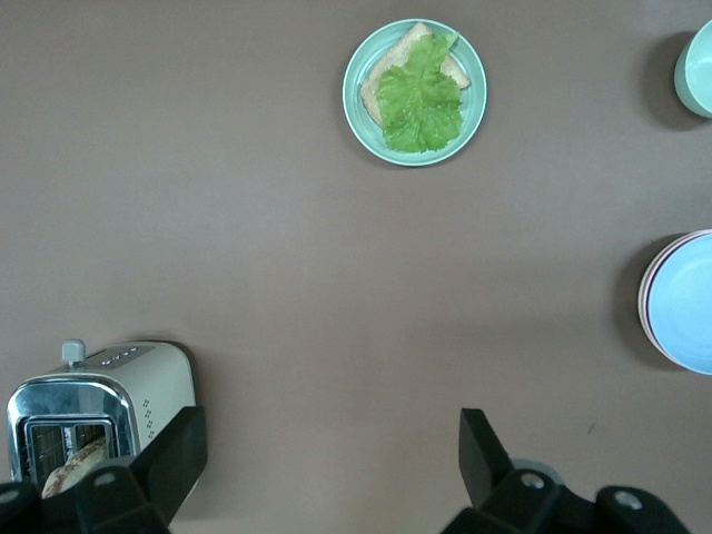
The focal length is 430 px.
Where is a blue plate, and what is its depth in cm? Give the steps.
Pixel: (684, 300)
Edges: (679, 248), (679, 364)
Span in the image = 364 − 248 = 116 px
Physical span ≈ 16.3 cm
Depth = focal length × physical span / span in the image = 430 × 16.3 / 116 = 60.4 cm
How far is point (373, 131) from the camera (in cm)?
60.8
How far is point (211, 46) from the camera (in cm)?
62.1
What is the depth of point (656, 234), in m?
0.62
